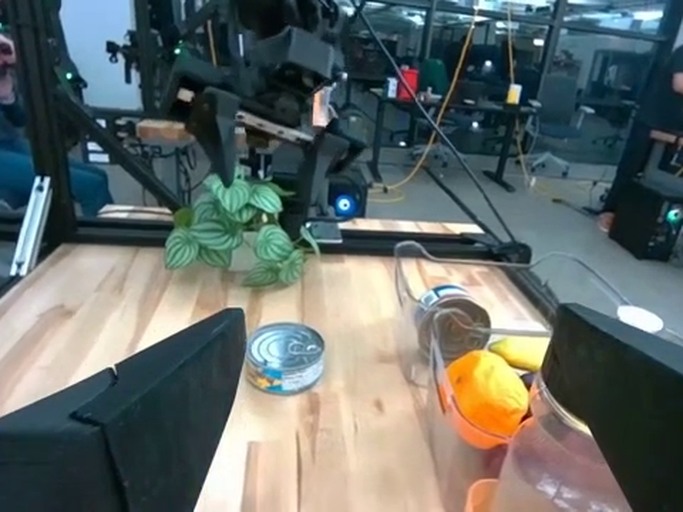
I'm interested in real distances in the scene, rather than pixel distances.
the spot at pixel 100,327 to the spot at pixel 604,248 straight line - 335.3 cm
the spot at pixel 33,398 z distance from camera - 44.7 cm
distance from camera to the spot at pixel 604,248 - 314.4 cm
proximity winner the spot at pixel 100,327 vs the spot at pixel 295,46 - the spot at pixel 295,46
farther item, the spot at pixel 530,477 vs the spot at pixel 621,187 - the spot at pixel 621,187
